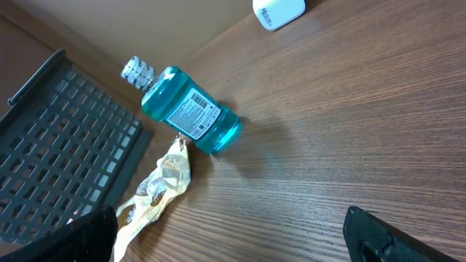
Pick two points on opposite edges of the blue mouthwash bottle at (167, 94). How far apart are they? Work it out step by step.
True span ≈ 17.6 cm
Edges: (127, 62), (228, 144)
Span in the image = √((228 − 127)² + (144 − 62)²) = 130 px
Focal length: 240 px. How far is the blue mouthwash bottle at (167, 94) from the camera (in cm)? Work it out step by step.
Depth = focal length × true span / span in the image = 240 × 17.6 / 130 = 32.5 cm
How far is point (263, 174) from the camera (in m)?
0.276
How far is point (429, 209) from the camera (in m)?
0.153
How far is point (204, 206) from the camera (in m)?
0.320
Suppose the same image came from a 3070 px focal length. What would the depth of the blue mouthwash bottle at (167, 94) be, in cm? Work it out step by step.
Depth = focal length × true span / span in the image = 3070 × 17.6 / 130 = 415.6 cm
